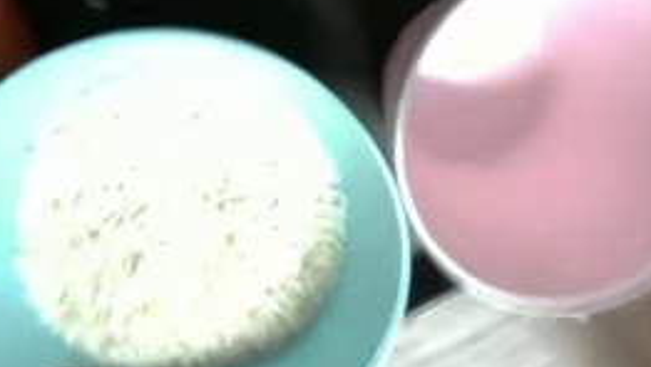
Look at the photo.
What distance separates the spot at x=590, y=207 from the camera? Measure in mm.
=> Approximately 192 mm
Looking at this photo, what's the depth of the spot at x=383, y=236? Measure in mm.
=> Approximately 204 mm
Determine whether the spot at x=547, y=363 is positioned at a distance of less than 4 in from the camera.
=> No
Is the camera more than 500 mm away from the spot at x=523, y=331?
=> No
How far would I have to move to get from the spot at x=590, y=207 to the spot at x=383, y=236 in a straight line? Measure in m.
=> Approximately 0.051 m
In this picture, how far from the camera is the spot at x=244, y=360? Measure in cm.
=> Approximately 23.6 cm
